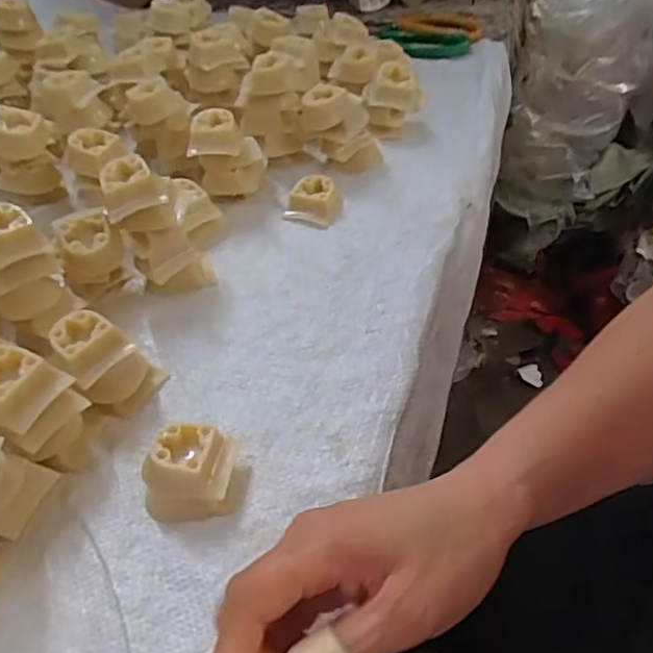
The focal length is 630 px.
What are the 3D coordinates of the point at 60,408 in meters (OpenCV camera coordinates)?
(-0.136, 0.043, 0.330)

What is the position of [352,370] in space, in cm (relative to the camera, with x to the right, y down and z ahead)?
(1.6, 2.7, 38.1)

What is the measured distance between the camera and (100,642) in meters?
0.275

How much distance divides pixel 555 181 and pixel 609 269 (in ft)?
0.908

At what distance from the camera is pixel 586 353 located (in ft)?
1.000

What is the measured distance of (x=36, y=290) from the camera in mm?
397

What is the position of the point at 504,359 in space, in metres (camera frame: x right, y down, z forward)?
(0.379, 0.072, 1.334)

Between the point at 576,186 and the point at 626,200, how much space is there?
0.521 feet

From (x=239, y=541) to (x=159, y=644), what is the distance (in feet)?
0.188

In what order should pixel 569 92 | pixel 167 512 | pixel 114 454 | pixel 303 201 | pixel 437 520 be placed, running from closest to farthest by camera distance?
pixel 437 520 < pixel 167 512 < pixel 114 454 < pixel 303 201 < pixel 569 92

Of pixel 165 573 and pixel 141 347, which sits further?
pixel 141 347

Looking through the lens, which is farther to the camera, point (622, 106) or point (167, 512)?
point (622, 106)

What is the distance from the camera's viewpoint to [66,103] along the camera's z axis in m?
0.511

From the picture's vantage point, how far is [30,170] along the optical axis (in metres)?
0.525

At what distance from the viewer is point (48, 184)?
538mm

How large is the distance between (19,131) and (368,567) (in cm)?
41.9

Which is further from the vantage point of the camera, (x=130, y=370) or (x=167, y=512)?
(x=130, y=370)

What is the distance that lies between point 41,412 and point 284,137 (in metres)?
0.315

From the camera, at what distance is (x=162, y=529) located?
31.6cm

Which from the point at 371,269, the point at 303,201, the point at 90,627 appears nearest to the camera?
the point at 90,627

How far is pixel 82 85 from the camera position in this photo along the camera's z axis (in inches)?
20.35

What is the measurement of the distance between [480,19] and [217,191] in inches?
17.16

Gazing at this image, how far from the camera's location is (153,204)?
40.5cm
